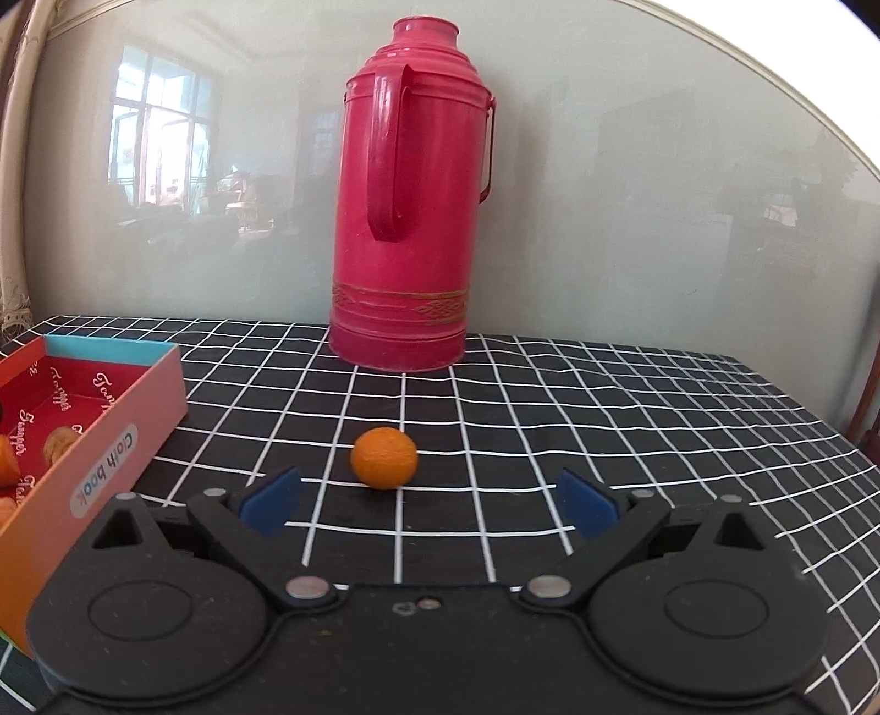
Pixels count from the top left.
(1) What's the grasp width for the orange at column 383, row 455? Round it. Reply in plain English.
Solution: From the image, the width of the orange at column 383, row 455 is estimated at 0.04 metres.
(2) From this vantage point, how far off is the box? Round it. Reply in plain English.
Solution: Along the camera's viewing axis, the box is 0.26 metres out.
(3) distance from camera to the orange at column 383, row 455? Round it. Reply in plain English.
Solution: The depth of the orange at column 383, row 455 is 0.22 metres.
